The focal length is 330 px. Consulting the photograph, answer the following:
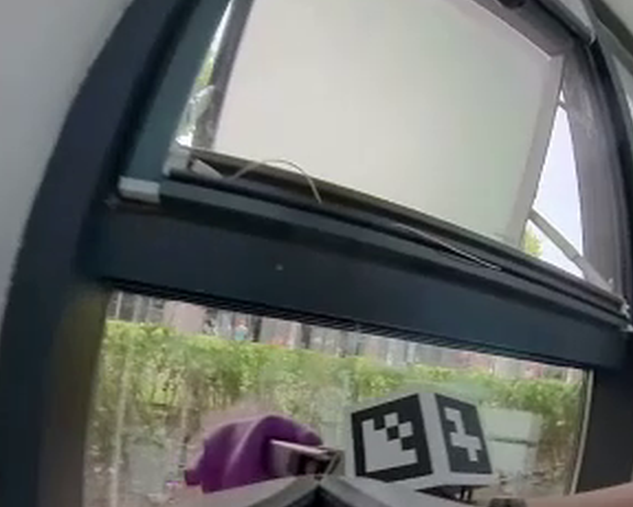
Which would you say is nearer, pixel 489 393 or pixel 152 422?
pixel 152 422

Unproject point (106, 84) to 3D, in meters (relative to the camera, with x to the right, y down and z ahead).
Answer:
(-0.170, -0.146, 0.242)

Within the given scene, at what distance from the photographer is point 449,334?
13.76 inches

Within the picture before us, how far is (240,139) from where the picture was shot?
624 mm

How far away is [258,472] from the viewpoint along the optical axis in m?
0.27

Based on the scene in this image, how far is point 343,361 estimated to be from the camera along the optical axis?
0.40 meters

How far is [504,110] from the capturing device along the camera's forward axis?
2.536 ft

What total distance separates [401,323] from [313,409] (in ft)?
0.51

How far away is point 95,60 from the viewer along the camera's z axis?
240mm

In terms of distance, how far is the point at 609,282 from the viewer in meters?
0.54

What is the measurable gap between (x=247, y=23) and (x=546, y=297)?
706mm

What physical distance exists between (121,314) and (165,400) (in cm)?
10.6

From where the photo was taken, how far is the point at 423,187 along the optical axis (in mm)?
730

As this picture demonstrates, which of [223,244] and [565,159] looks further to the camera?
[565,159]

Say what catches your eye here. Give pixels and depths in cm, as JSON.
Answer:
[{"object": "purple cloth", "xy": [240, 455], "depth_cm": 27.5}]

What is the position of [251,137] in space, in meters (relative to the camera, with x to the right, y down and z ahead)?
(-0.122, -0.224, 0.629)

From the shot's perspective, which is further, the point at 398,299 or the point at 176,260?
the point at 398,299

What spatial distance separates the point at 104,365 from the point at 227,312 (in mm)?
145
